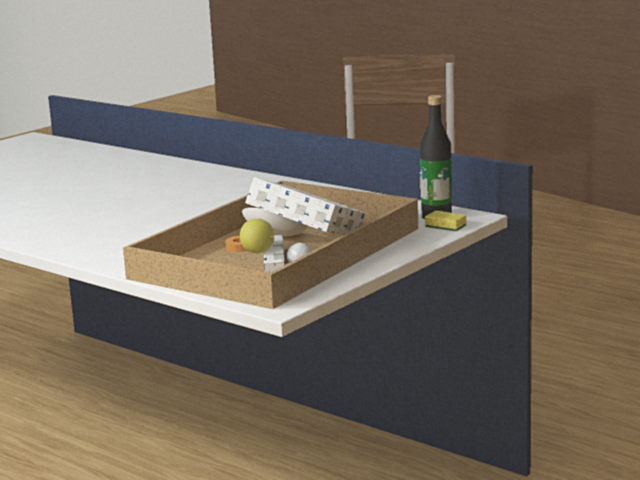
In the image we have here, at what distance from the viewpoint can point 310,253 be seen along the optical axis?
268.8cm

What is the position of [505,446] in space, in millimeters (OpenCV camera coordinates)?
(500, 557, 3439)

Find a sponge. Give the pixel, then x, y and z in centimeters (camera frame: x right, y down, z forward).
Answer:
(446, 221), at (30.1, -4.4, 303.4)

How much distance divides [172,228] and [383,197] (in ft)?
1.727

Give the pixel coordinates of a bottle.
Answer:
[435, 163]

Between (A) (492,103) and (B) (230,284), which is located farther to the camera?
(A) (492,103)

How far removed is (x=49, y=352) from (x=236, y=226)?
1.540 meters

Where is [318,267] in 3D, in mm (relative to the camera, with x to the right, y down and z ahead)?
(-3, 59, 2715)

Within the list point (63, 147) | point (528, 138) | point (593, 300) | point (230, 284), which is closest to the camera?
point (230, 284)

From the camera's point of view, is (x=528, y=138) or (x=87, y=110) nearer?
(x=87, y=110)

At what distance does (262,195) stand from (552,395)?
1.455 m

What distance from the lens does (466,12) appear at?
20.075 feet

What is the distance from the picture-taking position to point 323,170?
3593 mm

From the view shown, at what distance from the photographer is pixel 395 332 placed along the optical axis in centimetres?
358.3

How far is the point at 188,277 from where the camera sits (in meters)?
2.700

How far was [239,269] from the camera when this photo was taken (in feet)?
8.573

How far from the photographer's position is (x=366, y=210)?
3.122 meters

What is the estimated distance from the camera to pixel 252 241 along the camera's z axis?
9.105 ft

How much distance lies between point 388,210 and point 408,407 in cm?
77.5
